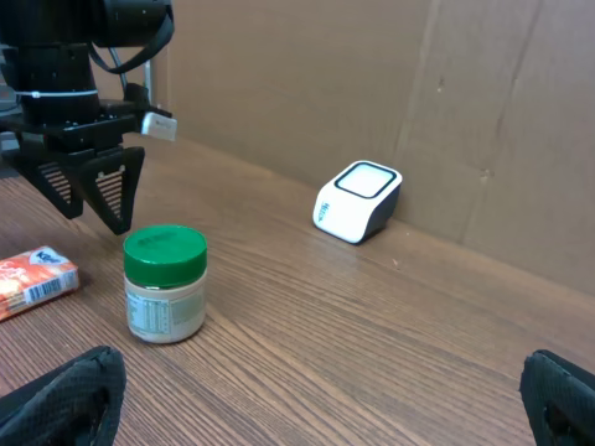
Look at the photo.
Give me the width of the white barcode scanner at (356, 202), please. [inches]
Around 4.5 inches across.
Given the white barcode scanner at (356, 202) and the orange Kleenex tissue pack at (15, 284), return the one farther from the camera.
The white barcode scanner, by depth.
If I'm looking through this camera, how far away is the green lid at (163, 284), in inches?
It's roughly 12.5 inches from the lens.
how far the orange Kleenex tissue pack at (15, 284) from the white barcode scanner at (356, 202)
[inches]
Just about 15.3 inches.
